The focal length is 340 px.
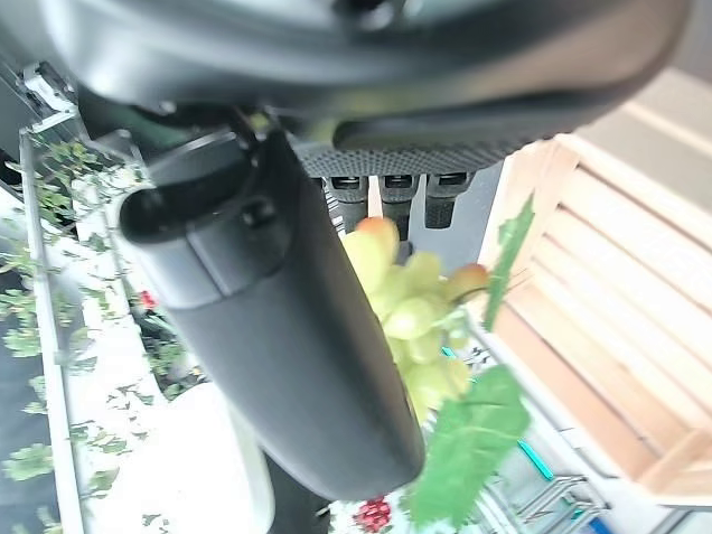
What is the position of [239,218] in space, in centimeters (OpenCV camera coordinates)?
(-1.6, -0.7, 4.6)

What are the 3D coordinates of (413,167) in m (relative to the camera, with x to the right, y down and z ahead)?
(0.014, -0.024, 0.081)

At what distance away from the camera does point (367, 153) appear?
71 millimetres

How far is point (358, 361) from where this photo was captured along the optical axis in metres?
0.062

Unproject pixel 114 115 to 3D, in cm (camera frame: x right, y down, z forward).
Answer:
(-3.4, -2.1, 4.8)

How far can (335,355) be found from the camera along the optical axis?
59mm

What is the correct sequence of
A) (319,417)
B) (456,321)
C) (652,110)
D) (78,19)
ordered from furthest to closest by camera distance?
(652,110) → (456,321) → (319,417) → (78,19)

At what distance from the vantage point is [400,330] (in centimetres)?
13.0

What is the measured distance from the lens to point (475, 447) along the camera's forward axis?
0.139 m

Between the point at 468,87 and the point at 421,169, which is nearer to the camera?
the point at 468,87

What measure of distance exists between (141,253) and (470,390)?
131mm

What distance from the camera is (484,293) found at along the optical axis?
15.0cm

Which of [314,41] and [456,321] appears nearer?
[314,41]

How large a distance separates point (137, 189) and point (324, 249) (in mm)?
29

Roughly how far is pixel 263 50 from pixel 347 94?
1.1 centimetres

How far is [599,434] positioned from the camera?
1.609 feet

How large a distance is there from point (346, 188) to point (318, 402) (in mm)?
93

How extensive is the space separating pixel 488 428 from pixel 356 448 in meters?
0.092

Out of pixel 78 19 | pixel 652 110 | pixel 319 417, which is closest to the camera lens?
pixel 78 19

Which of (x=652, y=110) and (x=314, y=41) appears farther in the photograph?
(x=652, y=110)

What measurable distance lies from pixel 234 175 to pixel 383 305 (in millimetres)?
93

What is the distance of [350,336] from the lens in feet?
0.198

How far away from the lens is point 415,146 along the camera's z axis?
6.1 cm
